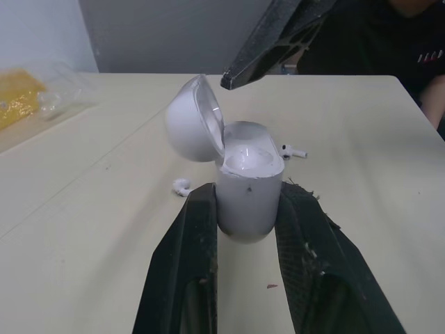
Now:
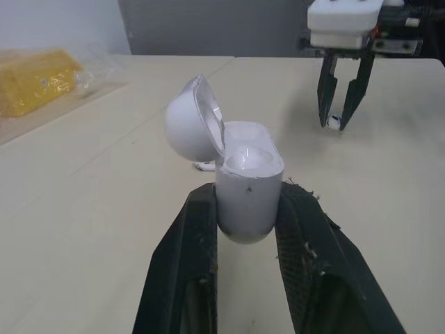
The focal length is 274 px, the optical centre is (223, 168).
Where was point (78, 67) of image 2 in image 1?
[43, 88]
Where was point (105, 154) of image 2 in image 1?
[75, 180]
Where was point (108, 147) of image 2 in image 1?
[77, 173]
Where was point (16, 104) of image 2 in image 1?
out of view
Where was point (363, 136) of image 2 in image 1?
[333, 149]
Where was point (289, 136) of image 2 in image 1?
hidden
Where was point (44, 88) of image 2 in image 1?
[4, 112]
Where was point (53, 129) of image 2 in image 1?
[17, 155]
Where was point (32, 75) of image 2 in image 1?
out of view
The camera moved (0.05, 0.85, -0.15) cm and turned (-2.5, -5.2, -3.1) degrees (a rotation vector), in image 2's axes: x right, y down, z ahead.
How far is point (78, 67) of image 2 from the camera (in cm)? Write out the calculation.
Match in image 1: (43, 88)
Lens distortion: small
With the camera's turn undone = (43, 88) rotated by (2.5, 5.2, 3.1) degrees = (79, 71)
Parallax in y = 71 - 67 = 4 px, too small to triangulate
Depth by eye ~ 52.4 cm
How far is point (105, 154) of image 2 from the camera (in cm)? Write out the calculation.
Match in image 1: (75, 180)
Lens distortion: small
With the camera's turn undone = (75, 180) rotated by (2.5, 5.2, 3.1) degrees = (106, 161)
Parallax in y = 161 - 154 = 7 px, too small to triangulate
Depth by eye ~ 31.6 cm
